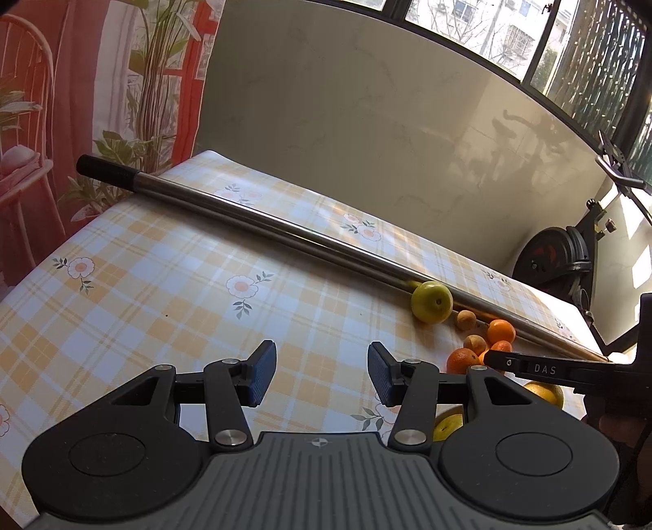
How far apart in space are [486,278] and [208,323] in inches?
17.67

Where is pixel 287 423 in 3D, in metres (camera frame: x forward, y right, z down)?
(0.202, -0.025, 0.106)

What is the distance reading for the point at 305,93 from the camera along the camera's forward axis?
1.181 metres

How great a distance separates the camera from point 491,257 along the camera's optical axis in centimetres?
150.2

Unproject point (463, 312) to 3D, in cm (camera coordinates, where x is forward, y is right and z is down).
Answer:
(33.8, 16.9, 4.3)

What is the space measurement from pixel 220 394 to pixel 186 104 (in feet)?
2.952

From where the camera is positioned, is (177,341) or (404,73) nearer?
(177,341)

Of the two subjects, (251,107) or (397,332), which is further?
(251,107)

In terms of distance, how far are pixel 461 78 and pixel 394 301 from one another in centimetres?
122.9

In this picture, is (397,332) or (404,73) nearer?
(397,332)

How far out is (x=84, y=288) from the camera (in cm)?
22.5

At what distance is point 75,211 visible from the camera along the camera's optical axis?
1.785 ft

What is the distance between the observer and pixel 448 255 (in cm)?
49.3

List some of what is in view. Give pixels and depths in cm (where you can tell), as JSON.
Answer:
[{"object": "long pole", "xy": [285, 228], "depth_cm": 34.4}, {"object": "printed curtain", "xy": [61, 122]}, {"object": "exercise wheel", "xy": [554, 261], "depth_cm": 104.8}]

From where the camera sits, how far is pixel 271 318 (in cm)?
27.2

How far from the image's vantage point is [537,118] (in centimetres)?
103.7

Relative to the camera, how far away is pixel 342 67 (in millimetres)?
1088

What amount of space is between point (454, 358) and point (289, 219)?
0.883 feet
